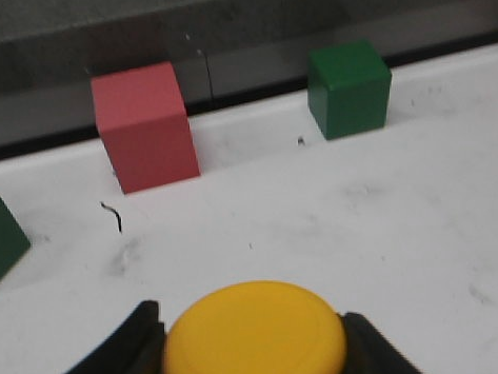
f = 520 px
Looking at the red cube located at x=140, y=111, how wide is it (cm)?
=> 6.0 cm.
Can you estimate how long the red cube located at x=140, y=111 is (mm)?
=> 87 mm.
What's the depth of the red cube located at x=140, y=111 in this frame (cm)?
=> 36.0 cm.
